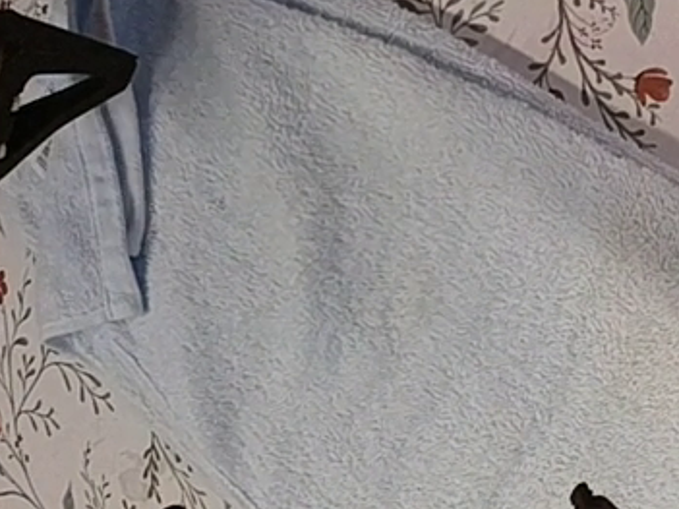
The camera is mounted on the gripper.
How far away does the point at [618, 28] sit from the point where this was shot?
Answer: 18.2 centimetres
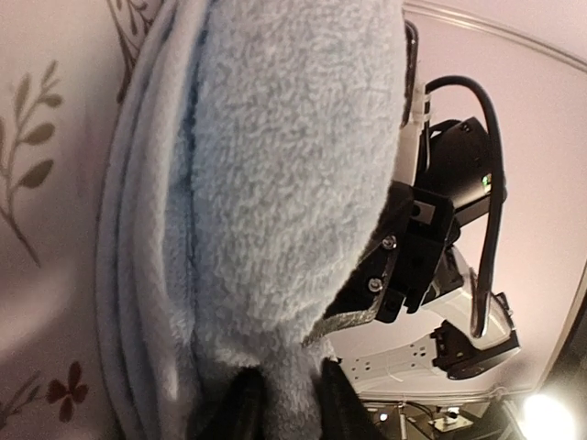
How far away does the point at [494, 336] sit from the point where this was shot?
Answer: 32.4 centimetres
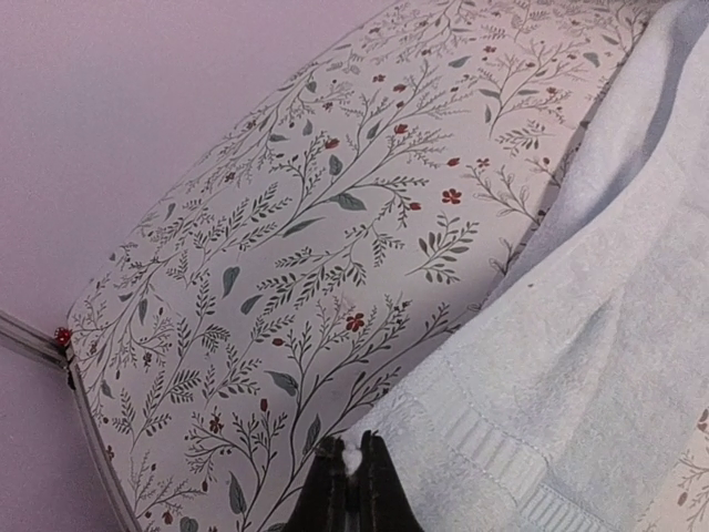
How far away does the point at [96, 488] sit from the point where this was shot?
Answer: 30.5 centimetres
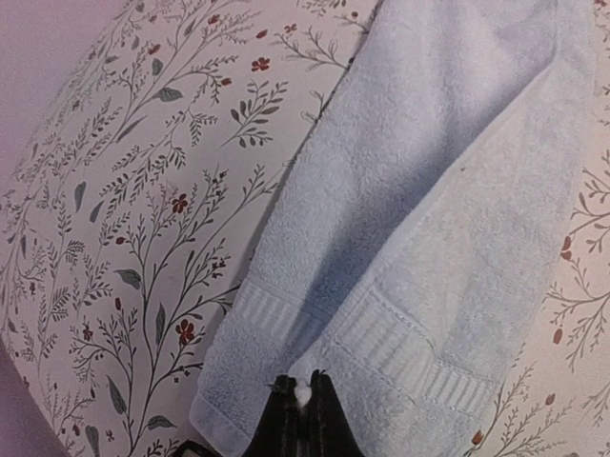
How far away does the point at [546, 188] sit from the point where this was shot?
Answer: 15.7 centimetres
